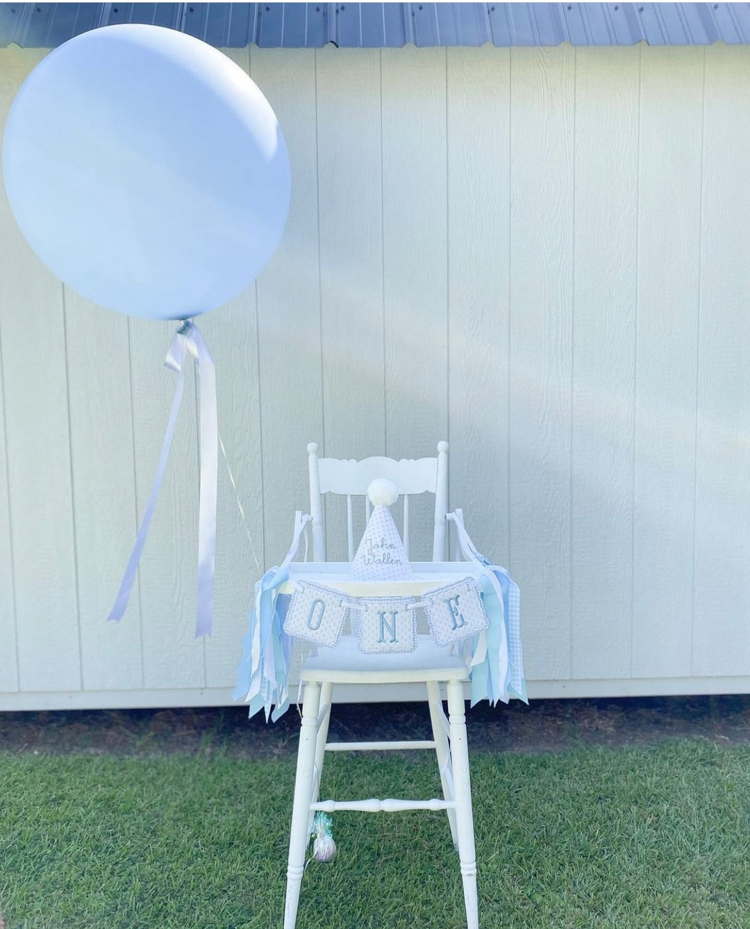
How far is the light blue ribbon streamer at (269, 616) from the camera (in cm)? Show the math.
Opposite edges: (298, 511), (275, 721)
Actual size ~ 39.0 cm
Apparent size = sqrt((298 - 275)**2 + (721 - 511)**2) = 211 px
Focal length ~ 830 px
Depth = focal length * actual size / apparent size = 830 * 39.0 / 211 = 153.4 cm
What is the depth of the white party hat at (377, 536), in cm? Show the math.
Opposite edges: (380, 478), (379, 581)
Actual size ~ 19.8 cm
Apparent size = sqrt((380 - 379)**2 + (581 - 478)**2) = 103 px
Depth = focal length * actual size / apparent size = 830 * 19.8 / 103 = 159.6 cm
